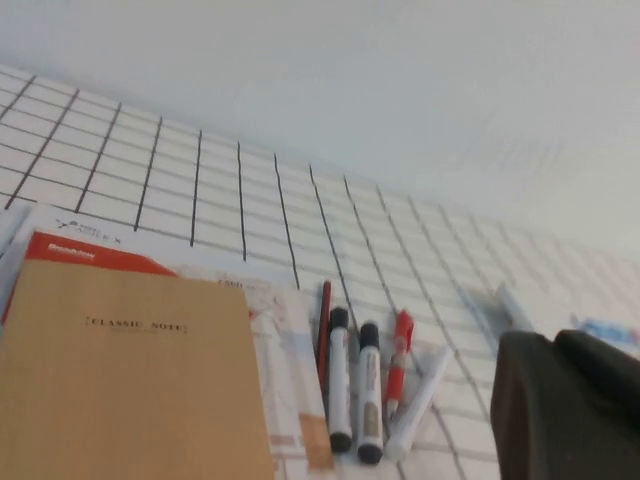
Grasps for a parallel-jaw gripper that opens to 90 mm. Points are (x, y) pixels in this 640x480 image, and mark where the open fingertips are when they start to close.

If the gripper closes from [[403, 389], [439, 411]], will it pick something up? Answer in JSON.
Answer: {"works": true}

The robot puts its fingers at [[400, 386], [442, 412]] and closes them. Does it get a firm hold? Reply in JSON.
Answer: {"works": true}

